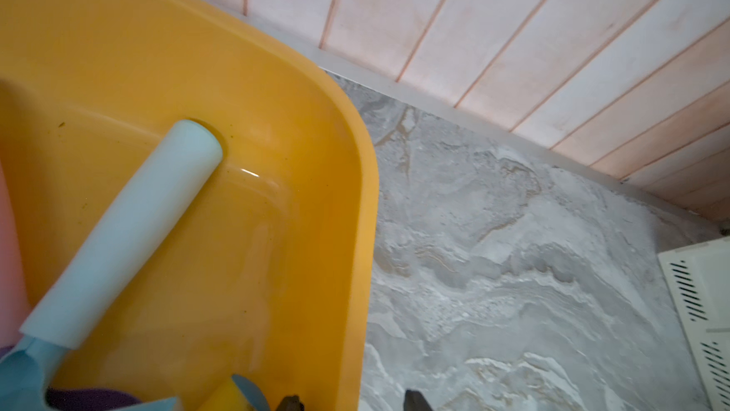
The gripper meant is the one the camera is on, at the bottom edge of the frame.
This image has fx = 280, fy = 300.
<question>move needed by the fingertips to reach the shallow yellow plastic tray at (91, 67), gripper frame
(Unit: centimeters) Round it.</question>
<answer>Expressed in the hand's own frame, the displacement to the shallow yellow plastic tray at (91, 67) is 11 centimetres to the left, 10 centimetres up and 8 centimetres forward.</answer>
